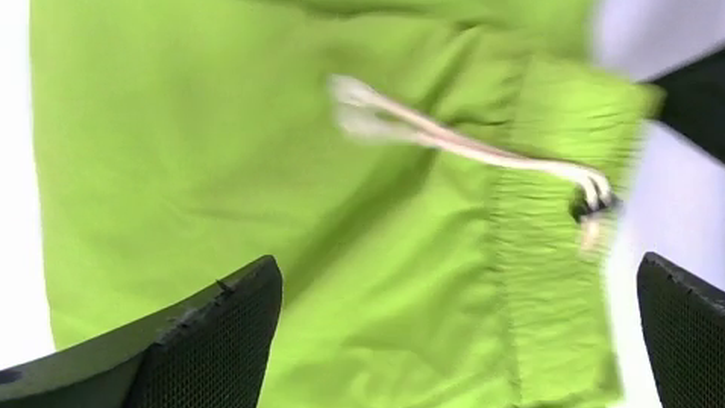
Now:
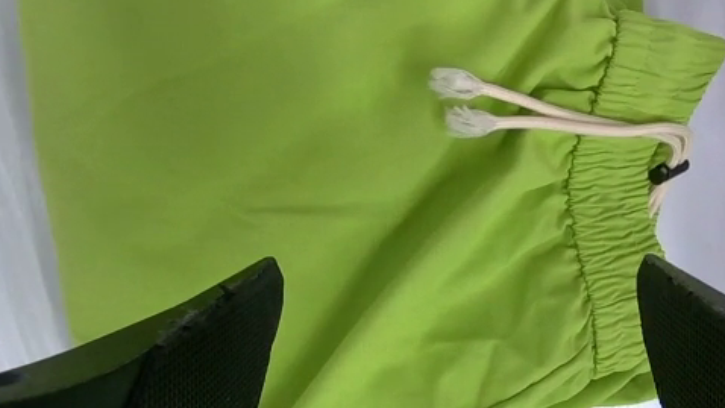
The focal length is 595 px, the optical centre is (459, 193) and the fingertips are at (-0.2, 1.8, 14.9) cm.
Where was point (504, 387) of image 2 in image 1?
[413, 396]
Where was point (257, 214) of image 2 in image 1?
[192, 215]
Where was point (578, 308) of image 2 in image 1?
[493, 327]
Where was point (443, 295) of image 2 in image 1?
[365, 303]
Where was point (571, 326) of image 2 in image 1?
[484, 344]
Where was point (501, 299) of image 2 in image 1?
[421, 313]
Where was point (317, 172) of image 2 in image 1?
[247, 183]
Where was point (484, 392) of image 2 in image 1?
[394, 398]
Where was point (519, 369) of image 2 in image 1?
[430, 380]
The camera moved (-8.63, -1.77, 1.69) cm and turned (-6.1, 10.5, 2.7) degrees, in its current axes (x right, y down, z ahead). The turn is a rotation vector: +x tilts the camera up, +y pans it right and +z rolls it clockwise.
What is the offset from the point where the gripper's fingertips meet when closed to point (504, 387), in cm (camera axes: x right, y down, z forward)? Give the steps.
Match in image 1: (413, 396)
Lens distortion: small
Corrected for the turn = (413, 396) rotated by (6.1, -10.5, -2.7) degrees = (312, 337)
Parallax in x = 312 − 504 = -192 px
Pixels from centre = 312 − 459 = -147 px
Depth = (focal length × move right − pixels from centre × move ahead) ÷ parallax = (595 × (-8.63) − (-147) × 1.69) ÷ (-192) = (-5134.85 − (-248.43)) ÷ (-192) = -4886.42 ÷ (-192) = 25.5 cm
Right of the camera = (x − centre x) × depth ÷ focal length = (504 − 459) × 25.5 ÷ 595 = 1.9 cm
Down from the camera = (y − centre y) × depth ÷ focal length = (387 − 193) × 25.5 ÷ 595 = 8.3 cm
Offset = (right, down, depth) − fingertips = (1.9, 8.3, 25.5) − (-0.2, 1.8, 14.9) = (2.1, 6.5, 10.6) cm
Is that point where the fingertips would close? no
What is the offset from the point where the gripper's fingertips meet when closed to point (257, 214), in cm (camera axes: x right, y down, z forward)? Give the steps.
Match in image 1: (192, 215)
Lens distortion: small
Corrected for the turn = (192, 215) rotated by (6.1, -10.5, -2.7) degrees = (47, 167)
Parallax in x = 47 − 257 = -210 px
Pixels from centre = 47 − 459 = -412 px
Depth = (focal length × move right − pixels from centre × move ahead) ÷ parallax = (595 × (-8.63) − (-412) × 1.69) ÷ (-210) = (-5134.85 − (-696.28)) ÷ (-210) = -4438.57 ÷ (-210) = 21.1 cm
Right of the camera = (x − centre x) × depth ÷ focal length = (257 − 459) × 21.1 ÷ 595 = -7.2 cm
Down from the camera = (y − centre y) × depth ÷ focal length = (214 − 193) × 21.1 ÷ 595 = 0.7 cm
Offset = (right, down, depth) − fingertips = (-7.2, 0.7, 21.1) − (-0.2, 1.8, 14.9) = (-7.0, -1.1, 6.2) cm
Is that point where the fingertips would close? no
